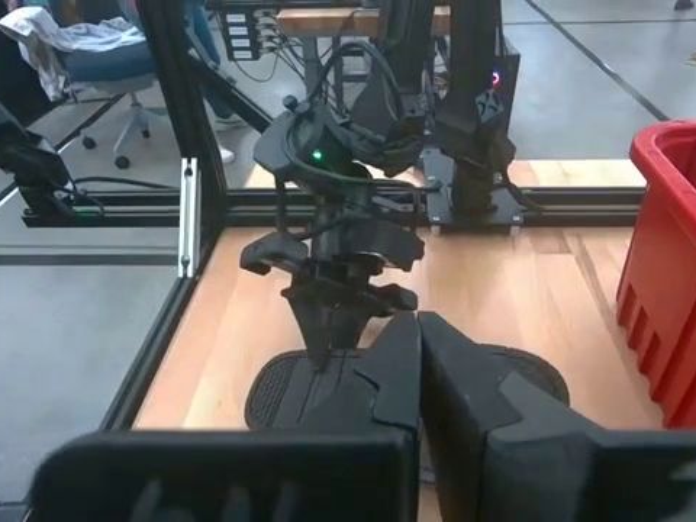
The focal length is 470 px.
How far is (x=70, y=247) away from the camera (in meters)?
2.183

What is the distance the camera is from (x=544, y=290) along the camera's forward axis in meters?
0.546

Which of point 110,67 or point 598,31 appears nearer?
point 110,67

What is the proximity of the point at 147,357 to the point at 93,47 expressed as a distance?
265.2 centimetres

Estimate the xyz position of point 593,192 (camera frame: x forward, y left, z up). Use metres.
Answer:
(0.664, -0.363, 0.101)

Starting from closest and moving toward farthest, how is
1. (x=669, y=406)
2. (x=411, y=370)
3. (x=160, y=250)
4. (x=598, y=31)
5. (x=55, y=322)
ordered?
1. (x=411, y=370)
2. (x=669, y=406)
3. (x=55, y=322)
4. (x=160, y=250)
5. (x=598, y=31)

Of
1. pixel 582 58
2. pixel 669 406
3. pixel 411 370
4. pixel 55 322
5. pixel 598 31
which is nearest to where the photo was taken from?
pixel 411 370

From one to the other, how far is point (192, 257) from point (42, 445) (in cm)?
118.2

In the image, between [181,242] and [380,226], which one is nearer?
[380,226]

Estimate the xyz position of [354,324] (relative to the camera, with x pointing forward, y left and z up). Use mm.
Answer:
(435, -7, -58)

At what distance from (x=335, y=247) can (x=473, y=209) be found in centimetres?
29.1

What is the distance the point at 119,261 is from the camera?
6.786 feet

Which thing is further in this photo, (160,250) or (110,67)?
(110,67)

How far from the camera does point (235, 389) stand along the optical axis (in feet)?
1.541

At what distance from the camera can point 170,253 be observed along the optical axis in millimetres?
2084

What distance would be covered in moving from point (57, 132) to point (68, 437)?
257.6 centimetres

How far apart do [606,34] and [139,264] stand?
455.0 cm

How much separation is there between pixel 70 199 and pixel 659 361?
0.787 meters

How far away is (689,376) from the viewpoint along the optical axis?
0.350m

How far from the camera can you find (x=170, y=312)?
1.820ft

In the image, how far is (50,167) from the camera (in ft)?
2.208

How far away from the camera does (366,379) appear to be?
70mm

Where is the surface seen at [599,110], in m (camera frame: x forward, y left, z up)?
(2.960, -1.660, 0.989)
